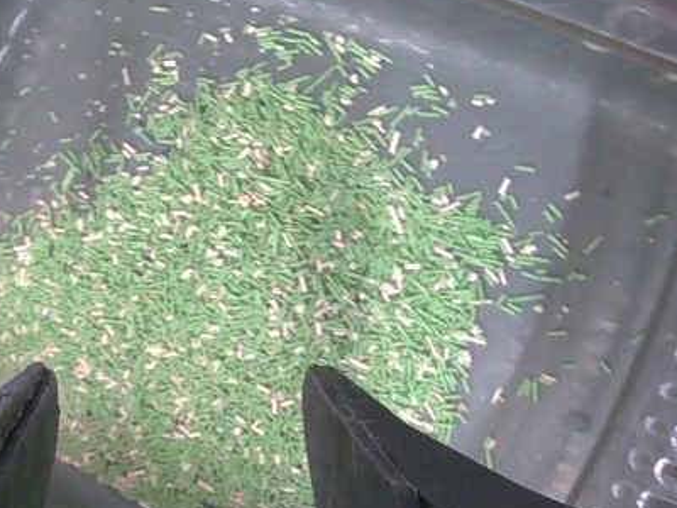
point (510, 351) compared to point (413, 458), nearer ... Point (413, 458)
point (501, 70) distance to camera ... 28.2 cm
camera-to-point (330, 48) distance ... 28.9 cm
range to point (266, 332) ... 28.5 cm
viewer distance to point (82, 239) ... 29.8 cm
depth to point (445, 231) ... 28.5 cm
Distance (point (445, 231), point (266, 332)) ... 7.8 cm
